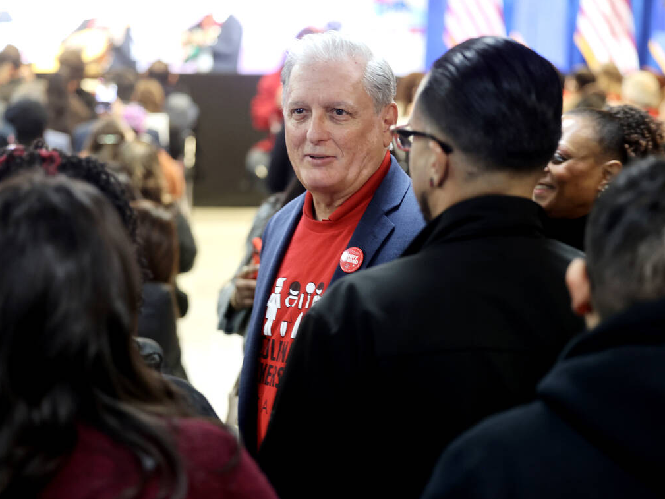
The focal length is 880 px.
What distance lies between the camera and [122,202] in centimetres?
206

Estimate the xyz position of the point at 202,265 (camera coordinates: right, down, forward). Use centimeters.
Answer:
(-129, 16, 865)

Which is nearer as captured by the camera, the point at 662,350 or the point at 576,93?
the point at 662,350

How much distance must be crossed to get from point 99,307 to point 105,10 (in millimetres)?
11657

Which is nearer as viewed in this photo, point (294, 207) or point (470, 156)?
point (470, 156)

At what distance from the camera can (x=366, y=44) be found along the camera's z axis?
2369 mm

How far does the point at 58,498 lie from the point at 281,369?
1101 millimetres

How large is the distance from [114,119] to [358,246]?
129 inches

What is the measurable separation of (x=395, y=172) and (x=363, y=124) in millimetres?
157

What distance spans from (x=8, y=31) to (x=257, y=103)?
4.90 metres

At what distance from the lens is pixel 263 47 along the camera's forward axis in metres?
12.1

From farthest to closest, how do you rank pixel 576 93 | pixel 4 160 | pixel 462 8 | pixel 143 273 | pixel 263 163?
pixel 462 8
pixel 263 163
pixel 576 93
pixel 143 273
pixel 4 160

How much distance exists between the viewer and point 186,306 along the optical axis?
415cm

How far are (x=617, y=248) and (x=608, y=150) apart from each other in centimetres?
146

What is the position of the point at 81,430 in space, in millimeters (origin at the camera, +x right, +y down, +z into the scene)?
(-324, 234, 1125)

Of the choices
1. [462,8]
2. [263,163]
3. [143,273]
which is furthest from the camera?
[462,8]

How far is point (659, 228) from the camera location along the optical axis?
113cm

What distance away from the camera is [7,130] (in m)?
6.17

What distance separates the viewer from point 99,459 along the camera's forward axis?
3.61 feet

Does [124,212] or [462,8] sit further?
[462,8]

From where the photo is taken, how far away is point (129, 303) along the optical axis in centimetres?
122

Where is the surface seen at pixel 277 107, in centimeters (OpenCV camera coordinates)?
(-41, -106, 656)

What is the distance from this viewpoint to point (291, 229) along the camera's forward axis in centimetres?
239
